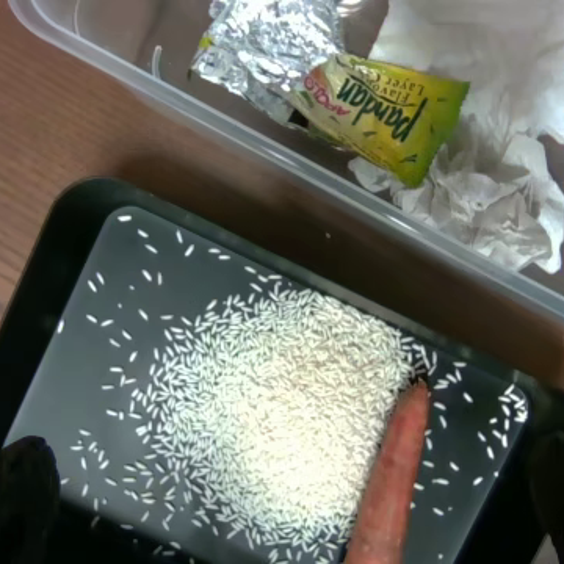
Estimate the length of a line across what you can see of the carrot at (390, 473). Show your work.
True span ≈ 2.1 cm
Edge pixels: (372, 470), (413, 478)
Span in the image = √((413 - 372)² + (478 - 470)²) = 42 px
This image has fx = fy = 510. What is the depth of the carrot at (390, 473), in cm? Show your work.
Depth = focal length · true span / span in the image = 510 · 2.1 / 42 = 25.5 cm
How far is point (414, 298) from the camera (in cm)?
27.0
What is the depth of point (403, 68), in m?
0.243
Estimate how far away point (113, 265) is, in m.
0.261
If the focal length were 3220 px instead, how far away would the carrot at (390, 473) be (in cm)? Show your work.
Depth = focal length · true span / span in the image = 3220 · 2.1 / 42 = 161.0 cm
